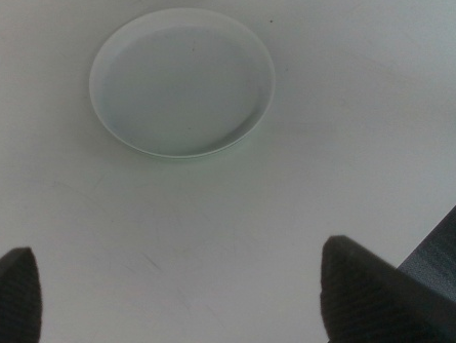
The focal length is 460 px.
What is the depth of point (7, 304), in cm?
9.8
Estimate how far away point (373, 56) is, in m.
0.52
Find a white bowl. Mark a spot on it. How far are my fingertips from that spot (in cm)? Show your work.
Where the fingertips would meet: pixel (184, 279), depth ~ 11.9 cm
White bowl: pixel (181, 81), depth ~ 49.9 cm
Forward = object depth - fingertip depth = 49.9 - 11.9 = 38.0 cm
Right of the fingertips ~ 1.0 cm
Down from the fingertips ~ -11.4 cm
Total distance = sqrt(forward**2 + right**2 + down**2) = sqrt(38.0**2 + 1.0**2 + (-11.4)**2) = 39.7 cm
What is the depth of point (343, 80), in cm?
50.2
